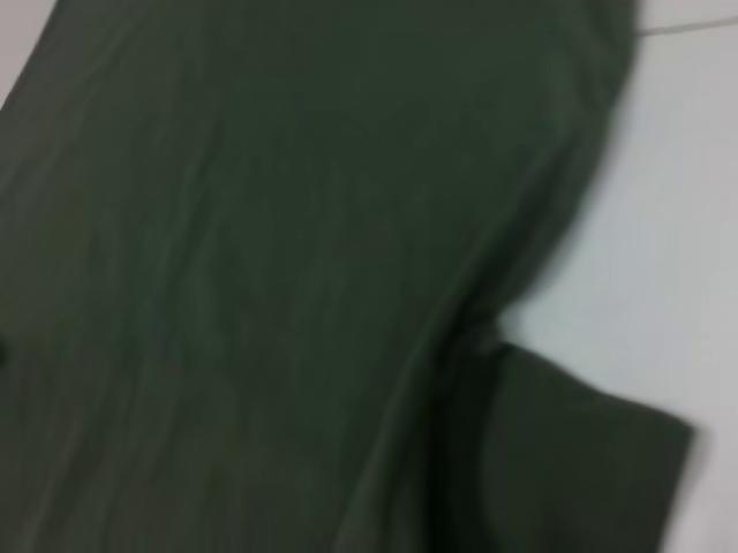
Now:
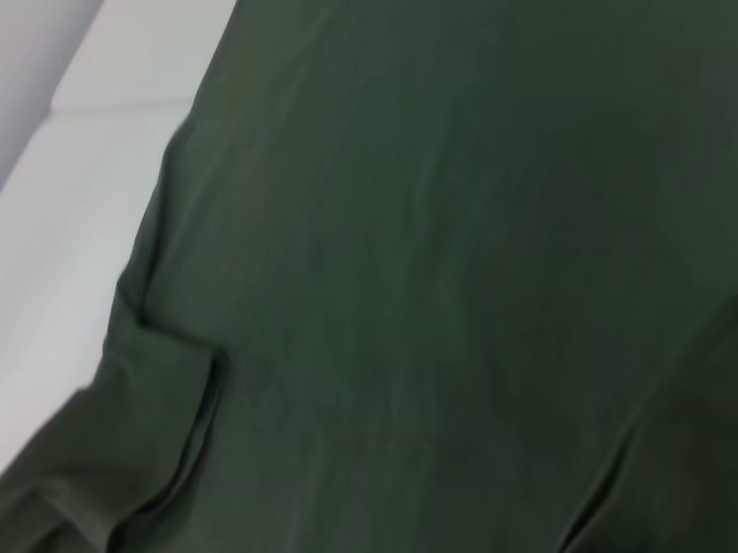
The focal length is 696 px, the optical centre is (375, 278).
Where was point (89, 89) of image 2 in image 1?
out of view
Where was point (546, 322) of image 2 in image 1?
[262, 302]
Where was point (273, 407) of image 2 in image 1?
[32, 404]
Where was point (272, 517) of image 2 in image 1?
[21, 503]
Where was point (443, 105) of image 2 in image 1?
[202, 128]
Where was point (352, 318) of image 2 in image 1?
[108, 317]
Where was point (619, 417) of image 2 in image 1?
[307, 373]
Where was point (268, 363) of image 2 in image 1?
[31, 365]
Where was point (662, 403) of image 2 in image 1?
[338, 358]
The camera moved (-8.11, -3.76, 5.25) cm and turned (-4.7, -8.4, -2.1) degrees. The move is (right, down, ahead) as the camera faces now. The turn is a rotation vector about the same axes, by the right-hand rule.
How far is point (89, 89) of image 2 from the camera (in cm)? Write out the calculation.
In image 1: out of view, so can't triangulate
Estimated depth: about 68.3 cm
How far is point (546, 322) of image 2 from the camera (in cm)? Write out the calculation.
In image 1: (262, 302)
Lens distortion: small
With the camera's turn undone = (262, 302) rotated by (4.7, 8.4, 2.1) degrees = (365, 243)
Parallax in x = 365 - 546 = -181 px
Pixels from centre = 365 - 375 = -10 px
Depth = (focal length * move right - pixels from centre * move ahead) / parallax = (696 * (-8.11) - (-10) * 5.25) / (-181) = (-5644.56 - (-52.5)) / (-181) = -5592.06 / (-181) = 30.9 cm
